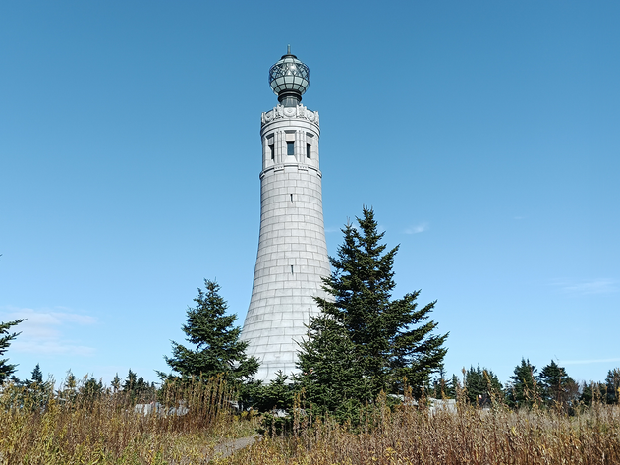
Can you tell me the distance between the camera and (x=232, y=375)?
86.1 ft

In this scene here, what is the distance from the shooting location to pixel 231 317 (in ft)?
93.1

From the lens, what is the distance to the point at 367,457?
7168mm

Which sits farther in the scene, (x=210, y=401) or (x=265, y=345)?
(x=265, y=345)

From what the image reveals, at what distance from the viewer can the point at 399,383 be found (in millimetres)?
22274

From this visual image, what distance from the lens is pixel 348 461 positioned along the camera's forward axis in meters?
6.76

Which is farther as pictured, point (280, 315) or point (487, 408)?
point (280, 315)

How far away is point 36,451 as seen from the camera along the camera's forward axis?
556 centimetres

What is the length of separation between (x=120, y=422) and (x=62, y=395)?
115 cm

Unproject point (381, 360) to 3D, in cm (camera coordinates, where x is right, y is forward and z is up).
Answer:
(250, 2185, -452)

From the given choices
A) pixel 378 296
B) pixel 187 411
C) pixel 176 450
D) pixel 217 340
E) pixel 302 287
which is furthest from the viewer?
pixel 302 287

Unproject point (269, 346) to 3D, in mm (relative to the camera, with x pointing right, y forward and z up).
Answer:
(-2091, 31123, -5829)

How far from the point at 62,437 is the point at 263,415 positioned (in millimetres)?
8363

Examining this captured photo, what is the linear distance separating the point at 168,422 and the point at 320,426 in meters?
4.66

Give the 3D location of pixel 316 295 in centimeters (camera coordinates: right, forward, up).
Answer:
(33, 3281, -337)

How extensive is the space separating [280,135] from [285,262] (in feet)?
24.9

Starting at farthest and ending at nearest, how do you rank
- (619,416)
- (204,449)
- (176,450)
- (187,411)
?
(187,411) → (204,449) → (176,450) → (619,416)

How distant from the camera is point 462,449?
5.98 metres

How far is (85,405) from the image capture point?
37.9ft

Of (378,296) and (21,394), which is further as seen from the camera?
(378,296)

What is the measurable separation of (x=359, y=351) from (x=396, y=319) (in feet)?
6.14

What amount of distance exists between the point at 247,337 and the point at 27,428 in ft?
85.7

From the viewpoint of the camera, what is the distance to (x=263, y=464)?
7.45 m
